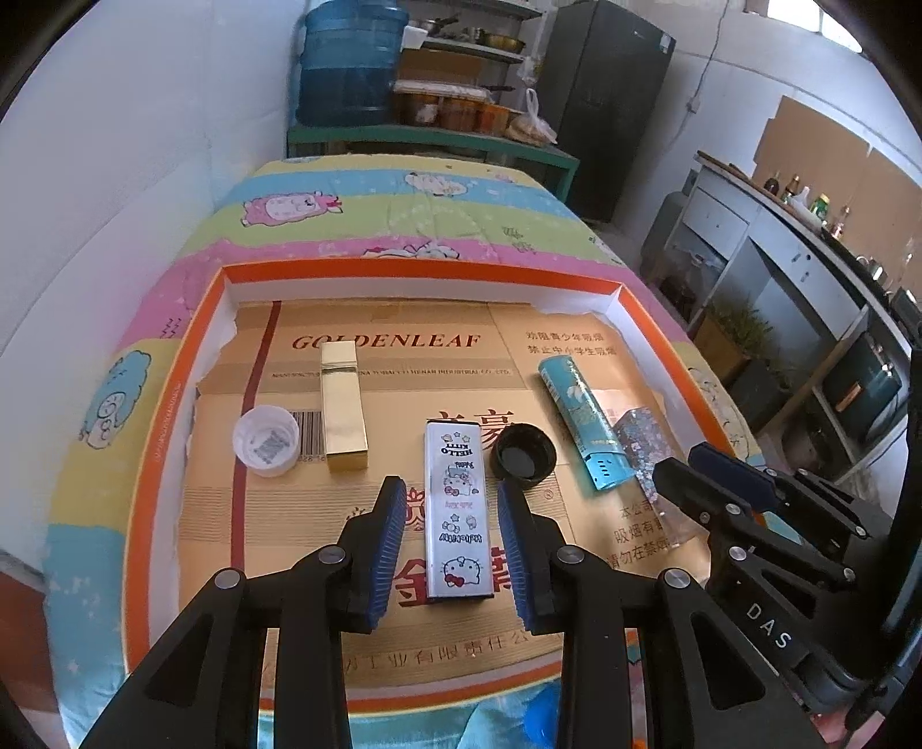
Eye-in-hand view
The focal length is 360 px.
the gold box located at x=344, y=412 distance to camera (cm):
14
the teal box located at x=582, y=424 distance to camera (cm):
18
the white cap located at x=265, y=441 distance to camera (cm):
14
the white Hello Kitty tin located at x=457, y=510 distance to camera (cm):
14
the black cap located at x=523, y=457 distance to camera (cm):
17
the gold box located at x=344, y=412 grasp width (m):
0.02
